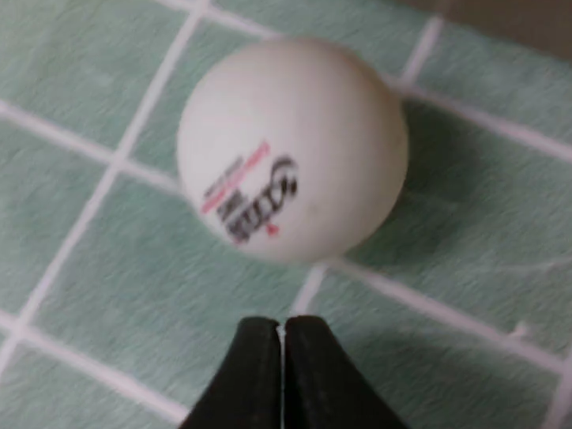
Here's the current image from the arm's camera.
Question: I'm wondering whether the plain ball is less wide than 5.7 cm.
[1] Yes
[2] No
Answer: [1] Yes

